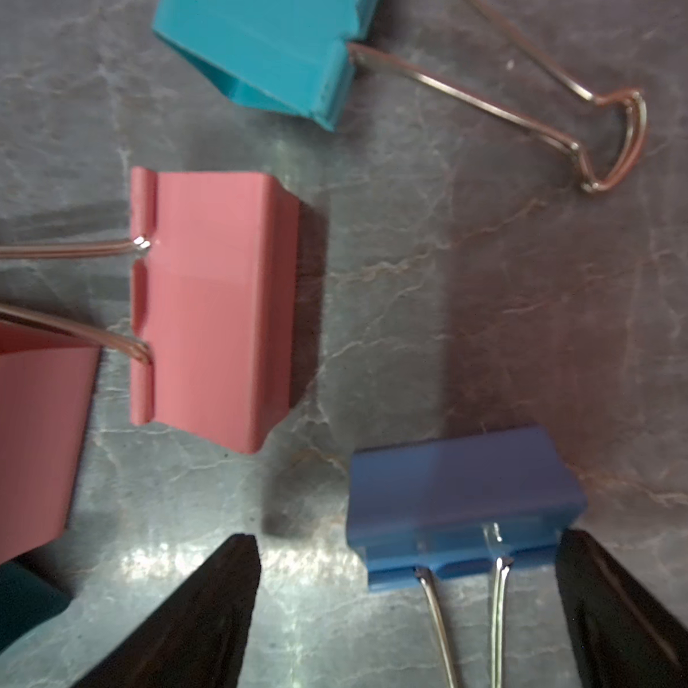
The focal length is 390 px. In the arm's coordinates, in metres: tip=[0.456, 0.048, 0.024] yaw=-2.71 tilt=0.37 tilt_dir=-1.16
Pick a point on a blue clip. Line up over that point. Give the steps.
Blue clip: at (459, 500)
Spot straight below the gripper: (404, 559)
Offset right in the picture ≈ 0.012 m
Offset up in the picture ≈ 0.019 m
Picture right, in the arm's axes = (cos(yaw), sin(yaw)) = (cos(-2.71), sin(-2.71)) = (-0.908, -0.418)
Picture up, in the arm's axes = (-sin(yaw), cos(yaw)) = (0.418, -0.908)
Move = offset right · picture right + offset up · picture up = 0.012 · (-0.908, -0.418) + 0.019 · (0.418, -0.908) = (-0.003, -0.022) m
Target = tip + move = (0.456, 0.048) + (-0.003, -0.022) = (0.453, 0.026) m
Length of the move = √((-0.003)² + (-0.022)²) = 0.022 m
Lined up already (within 0.02 m)? 0.022 ≥ 0.02, so no
